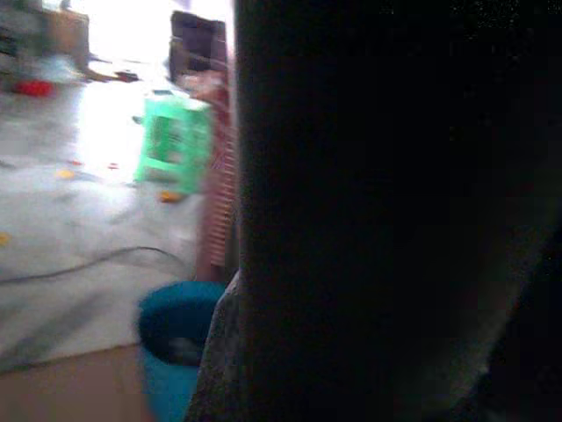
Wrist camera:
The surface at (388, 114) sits 6 centimetres from the camera.
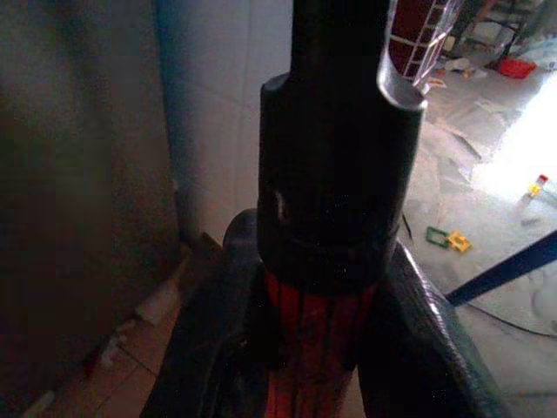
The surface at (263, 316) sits 6 centimetres from the camera.
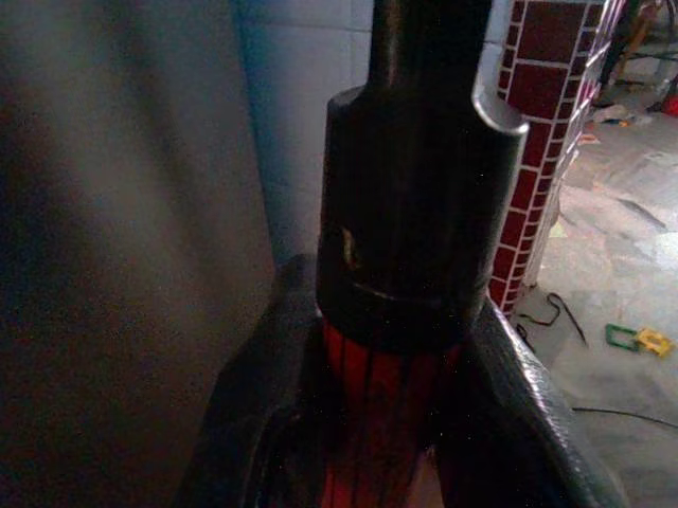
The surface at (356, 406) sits 7 centimetres from the camera.
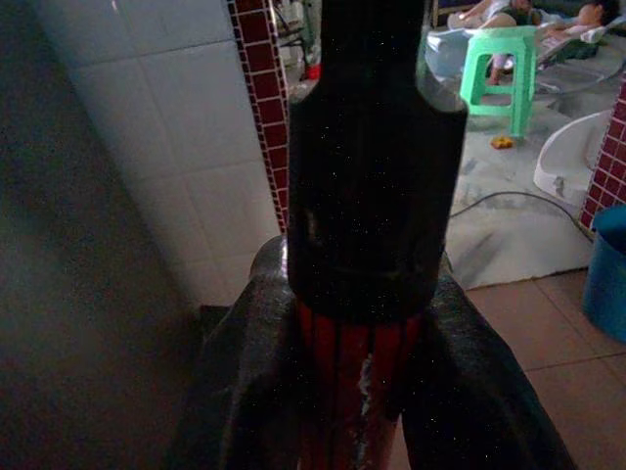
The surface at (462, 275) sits 117 centimetres from the camera.
